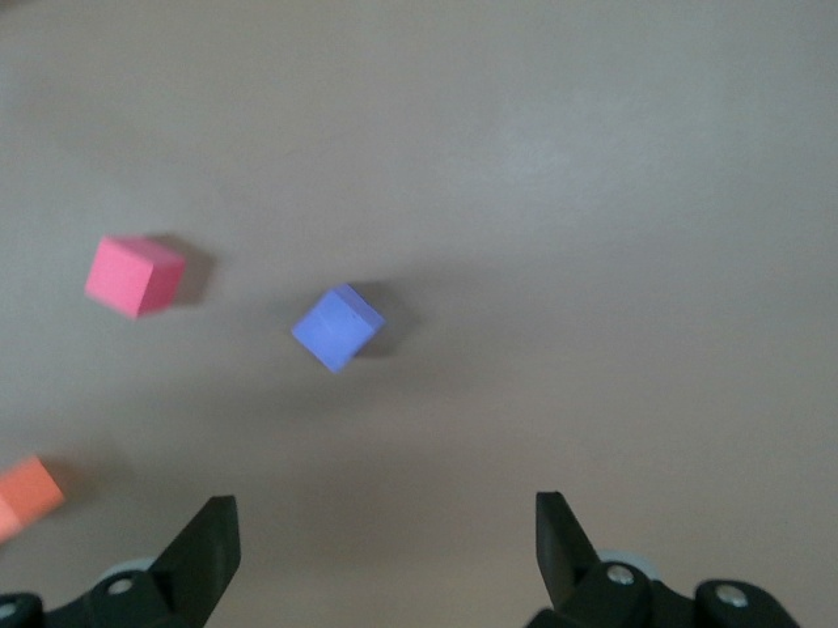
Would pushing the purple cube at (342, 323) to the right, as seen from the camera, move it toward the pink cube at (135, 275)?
No.

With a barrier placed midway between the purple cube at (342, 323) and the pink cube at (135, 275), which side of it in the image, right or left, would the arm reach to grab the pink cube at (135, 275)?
Left.

